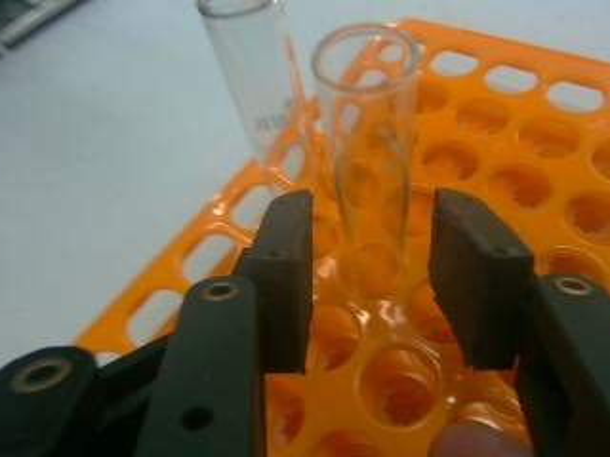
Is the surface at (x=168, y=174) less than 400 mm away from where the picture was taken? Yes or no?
Yes
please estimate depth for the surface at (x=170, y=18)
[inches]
Around 12.6 in.
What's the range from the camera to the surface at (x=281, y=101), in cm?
Around 8.7 cm.
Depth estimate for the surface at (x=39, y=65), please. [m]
It's 0.323 m away.
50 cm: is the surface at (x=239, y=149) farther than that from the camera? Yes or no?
No
